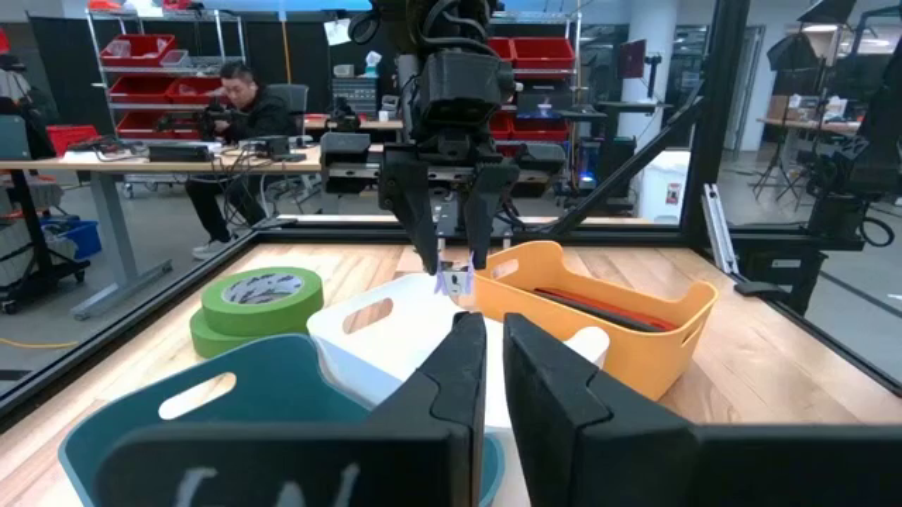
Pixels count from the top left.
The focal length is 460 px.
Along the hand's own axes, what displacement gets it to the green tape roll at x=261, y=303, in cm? 20.2 cm to the left, 14.0 cm down, 30.8 cm forward
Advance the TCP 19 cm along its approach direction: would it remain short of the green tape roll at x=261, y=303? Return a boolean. True
